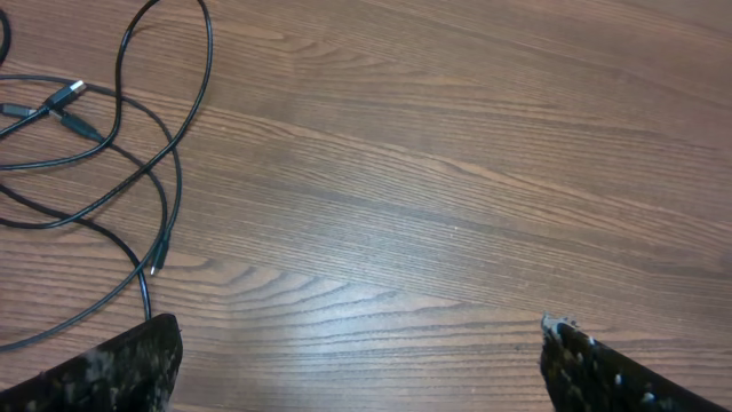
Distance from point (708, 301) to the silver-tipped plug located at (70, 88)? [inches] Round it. I'd say 29 inches.
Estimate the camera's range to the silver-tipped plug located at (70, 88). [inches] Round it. Maybe 14 inches.
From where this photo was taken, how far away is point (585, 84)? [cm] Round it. Maybe 53 centimeters.
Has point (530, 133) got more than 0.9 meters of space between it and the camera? Nope
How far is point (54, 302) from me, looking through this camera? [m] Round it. 0.31 meters or so.
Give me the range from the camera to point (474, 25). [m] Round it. Maybe 0.53 meters.
